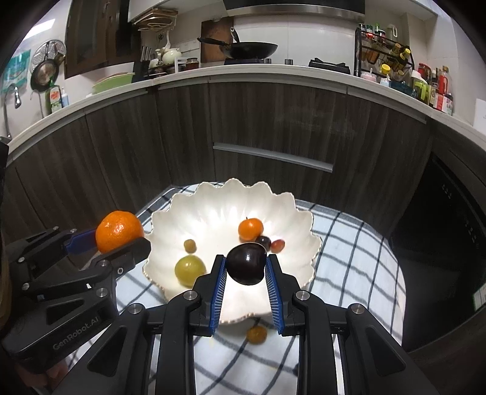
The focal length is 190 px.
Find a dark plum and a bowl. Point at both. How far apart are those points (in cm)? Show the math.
Dark plum: at (247, 259), depth ≈ 10.8 cm
Bowl: at (208, 215), depth ≈ 38.1 cm
Offset in the image plane ≈ 7.9 cm
Depth offset = 38.1 − 10.8 = 27.3 cm
Distance = √(offset in the image plane² + depth offset²) = √(7.9² + 27.3²) = 28.4 cm
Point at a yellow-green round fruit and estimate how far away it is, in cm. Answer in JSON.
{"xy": [189, 266], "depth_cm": 25.1}
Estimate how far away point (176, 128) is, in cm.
92.7
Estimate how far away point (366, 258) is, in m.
0.300
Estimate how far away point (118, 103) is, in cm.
64.9
